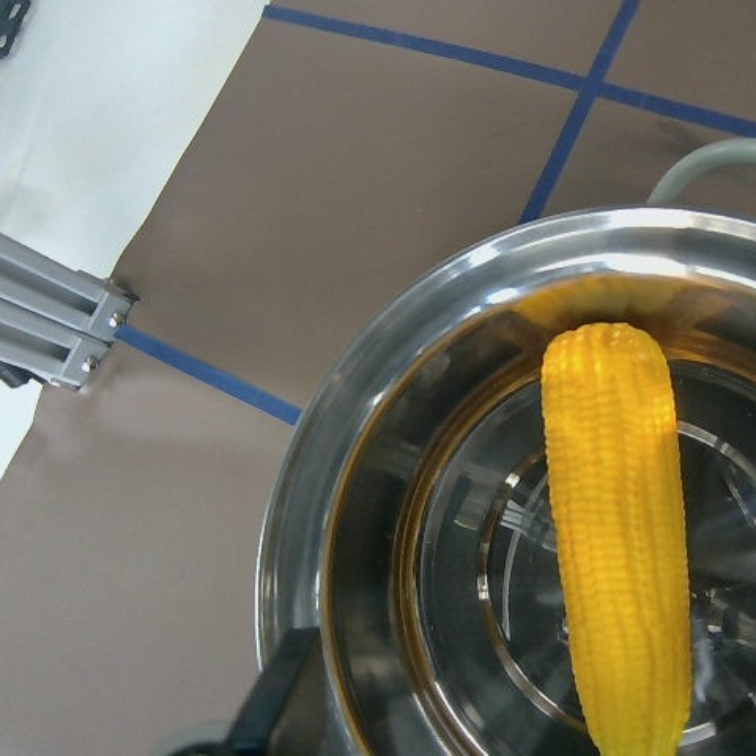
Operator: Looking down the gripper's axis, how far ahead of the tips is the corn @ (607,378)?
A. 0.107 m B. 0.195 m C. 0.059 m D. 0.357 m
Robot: A.
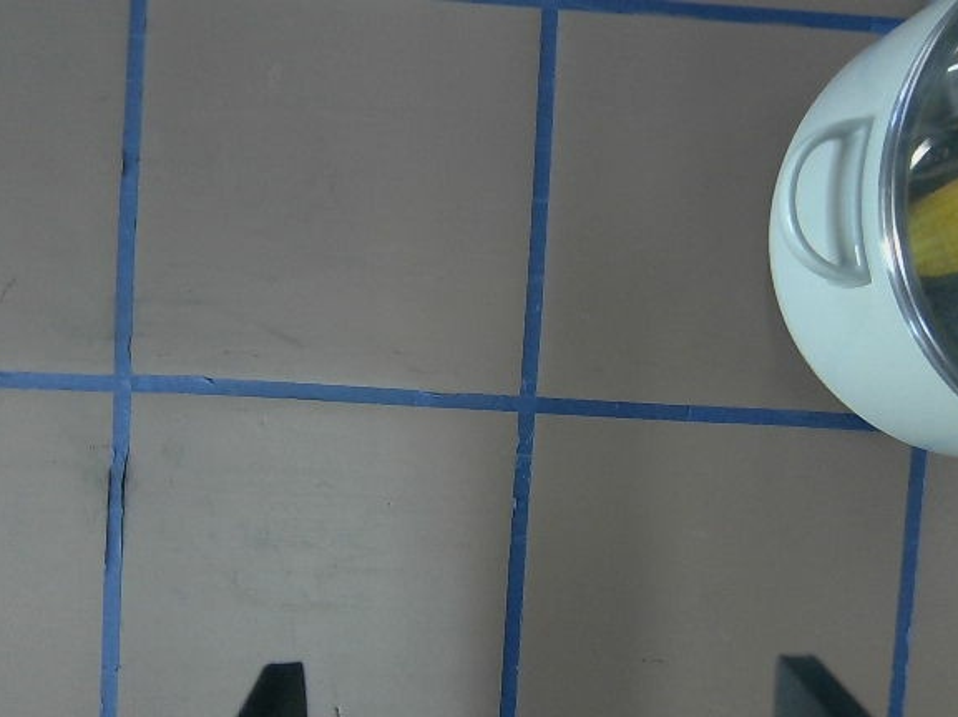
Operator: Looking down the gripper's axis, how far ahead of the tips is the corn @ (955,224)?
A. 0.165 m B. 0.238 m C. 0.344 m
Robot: B.
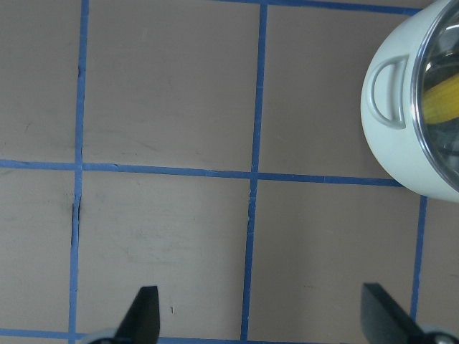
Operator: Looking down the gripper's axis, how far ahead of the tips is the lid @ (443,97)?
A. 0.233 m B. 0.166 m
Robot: A.
